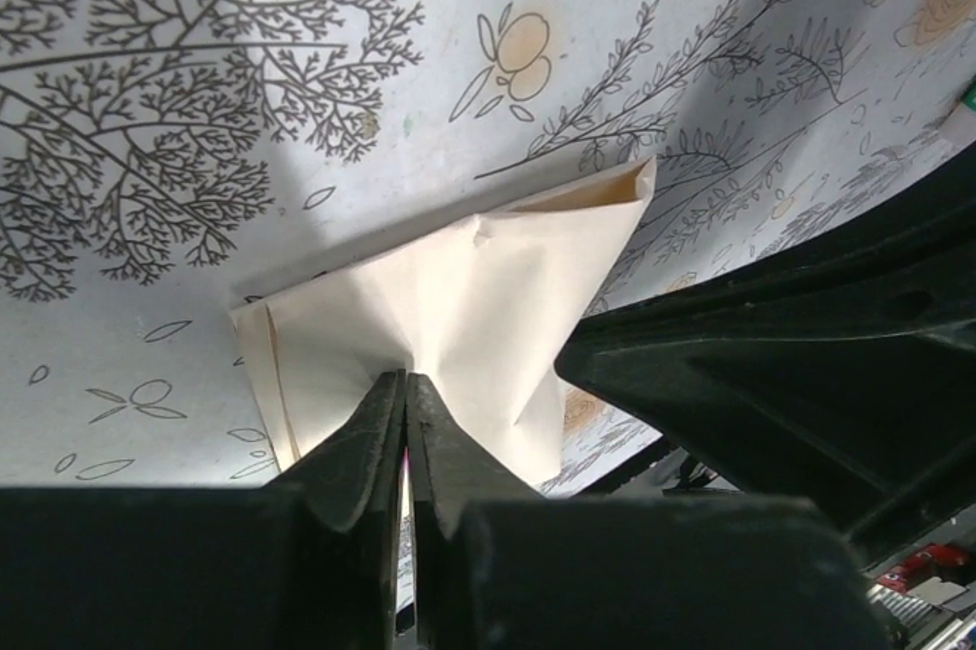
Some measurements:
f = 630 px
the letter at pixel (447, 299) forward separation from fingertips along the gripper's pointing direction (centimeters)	0.6
